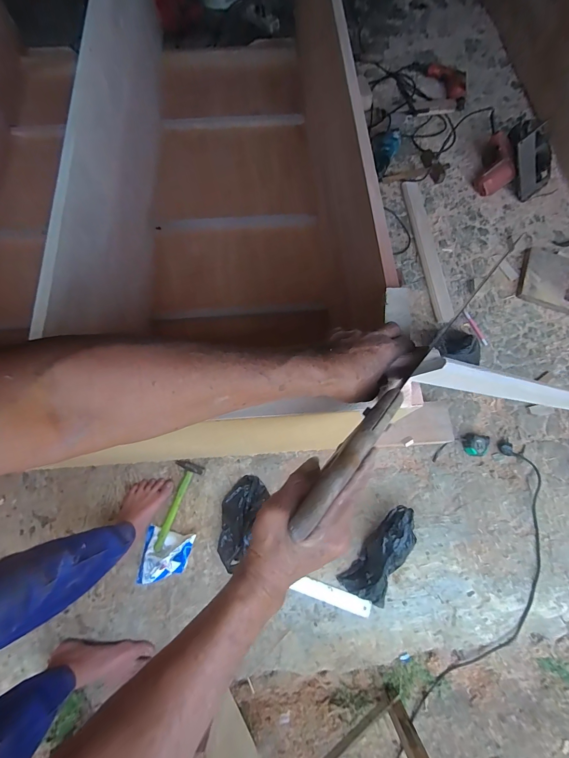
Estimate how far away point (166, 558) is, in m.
0.87
